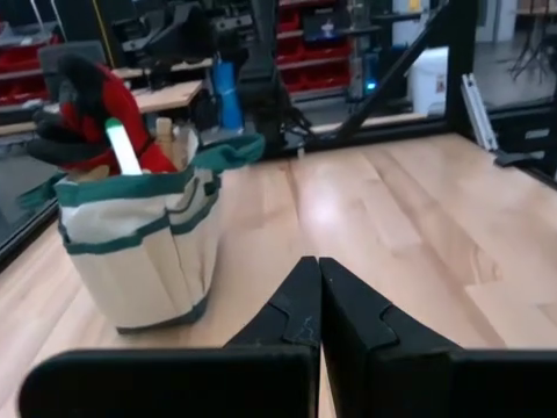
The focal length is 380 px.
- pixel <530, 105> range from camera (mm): 752
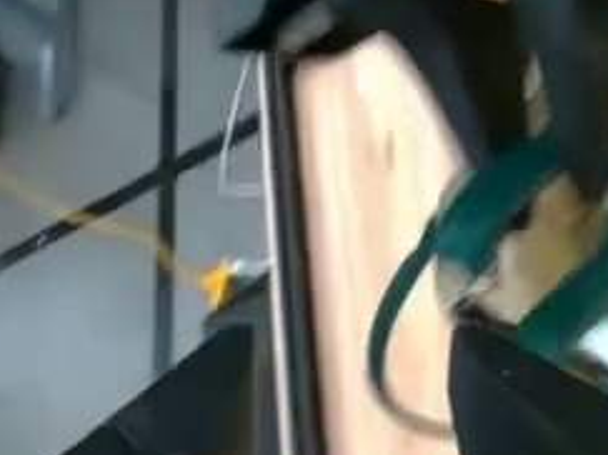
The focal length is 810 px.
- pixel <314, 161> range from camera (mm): 676
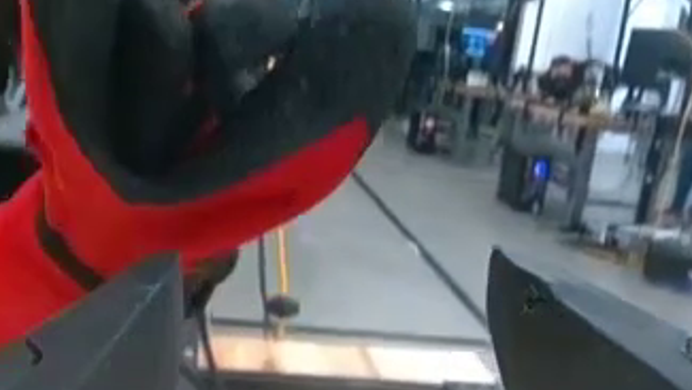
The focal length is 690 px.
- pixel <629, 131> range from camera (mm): 4635
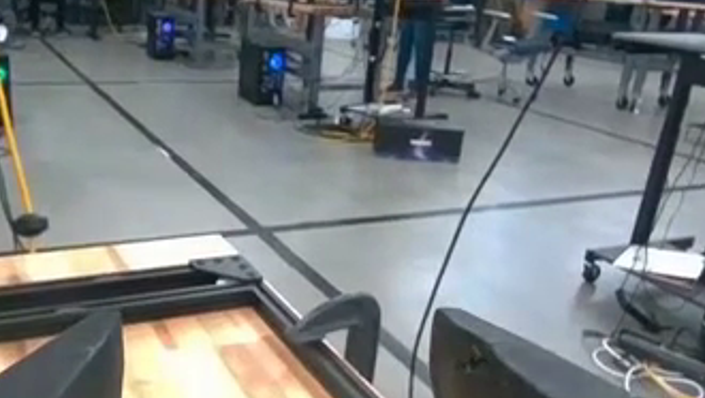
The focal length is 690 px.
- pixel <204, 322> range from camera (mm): 654
